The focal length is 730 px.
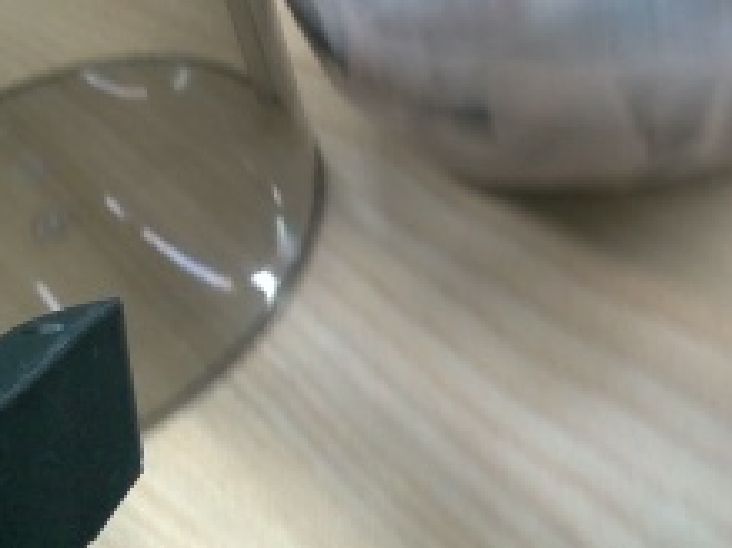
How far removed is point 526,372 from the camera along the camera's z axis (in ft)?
0.484

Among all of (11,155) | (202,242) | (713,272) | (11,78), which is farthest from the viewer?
(11,78)

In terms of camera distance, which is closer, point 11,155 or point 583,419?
point 583,419

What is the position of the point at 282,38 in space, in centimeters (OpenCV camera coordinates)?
(-2.6, -7.5, 23.4)

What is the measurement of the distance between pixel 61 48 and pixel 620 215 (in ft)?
0.637

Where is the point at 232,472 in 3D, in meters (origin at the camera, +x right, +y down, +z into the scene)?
(-0.026, 0.040, 0.148)

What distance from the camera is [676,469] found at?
0.129m

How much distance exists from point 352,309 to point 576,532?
0.224ft

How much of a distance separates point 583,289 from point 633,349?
1.8cm

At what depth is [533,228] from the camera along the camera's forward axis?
0.169m

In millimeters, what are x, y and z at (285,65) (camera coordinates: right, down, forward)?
(-24, -64, 225)

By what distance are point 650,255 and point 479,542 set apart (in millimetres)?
74

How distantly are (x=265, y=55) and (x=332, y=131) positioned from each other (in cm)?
4.4

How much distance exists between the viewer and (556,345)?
149 millimetres

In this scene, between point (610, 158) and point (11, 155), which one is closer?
point (610, 158)

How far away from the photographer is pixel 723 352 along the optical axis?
0.141 m

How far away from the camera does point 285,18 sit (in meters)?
0.242

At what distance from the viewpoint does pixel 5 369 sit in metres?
0.073

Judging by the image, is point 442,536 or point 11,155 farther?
point 11,155

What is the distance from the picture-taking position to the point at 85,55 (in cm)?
24.9

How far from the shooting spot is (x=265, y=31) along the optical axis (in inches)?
9.34

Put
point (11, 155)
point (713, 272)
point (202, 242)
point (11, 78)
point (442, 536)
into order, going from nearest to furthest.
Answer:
point (442, 536) < point (713, 272) < point (202, 242) < point (11, 155) < point (11, 78)
